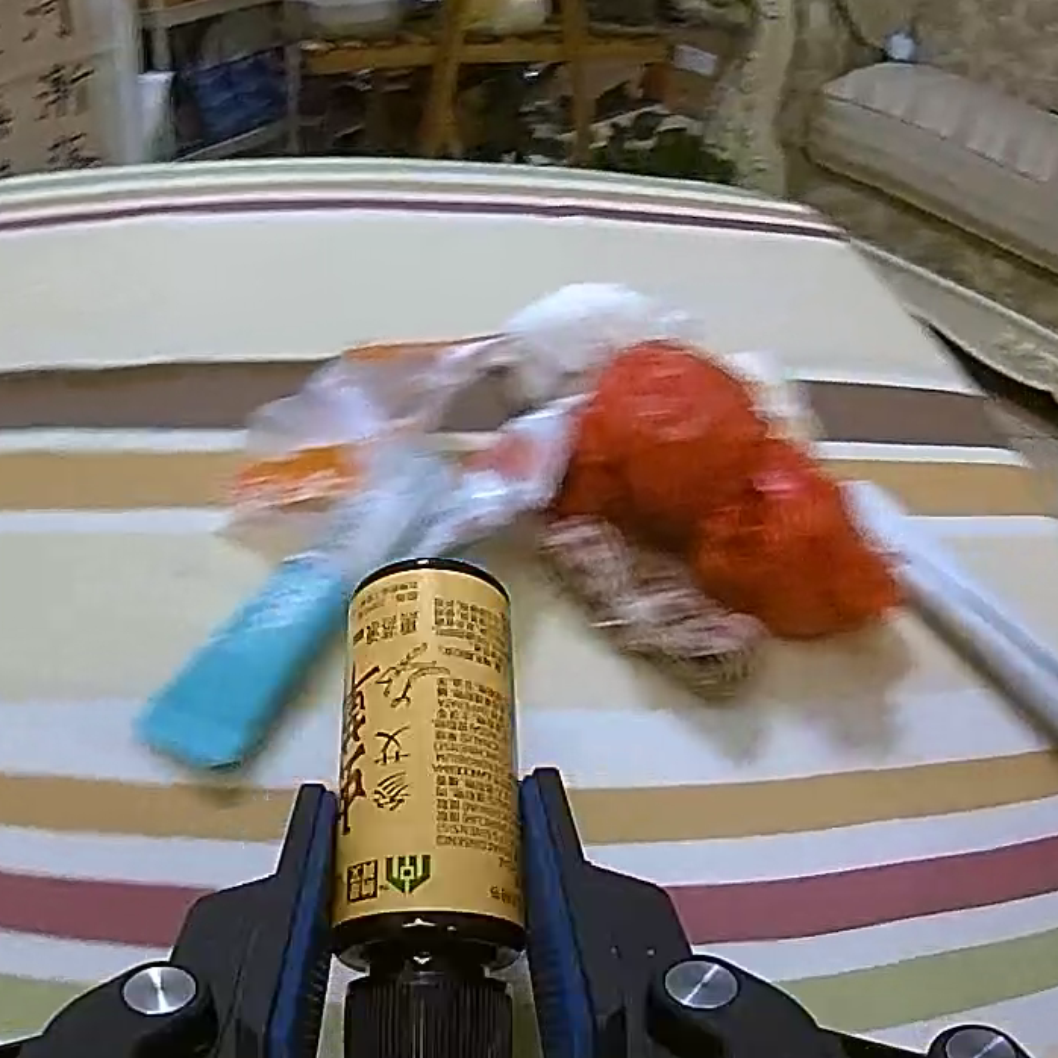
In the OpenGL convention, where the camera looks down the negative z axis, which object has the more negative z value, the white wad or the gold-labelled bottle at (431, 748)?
the white wad
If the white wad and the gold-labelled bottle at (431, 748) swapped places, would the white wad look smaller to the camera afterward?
no
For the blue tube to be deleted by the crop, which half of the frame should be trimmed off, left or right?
left
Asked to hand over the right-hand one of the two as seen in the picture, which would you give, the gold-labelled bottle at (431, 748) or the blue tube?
the gold-labelled bottle
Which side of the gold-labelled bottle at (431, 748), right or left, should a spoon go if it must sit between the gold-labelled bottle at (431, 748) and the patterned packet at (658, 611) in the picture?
right
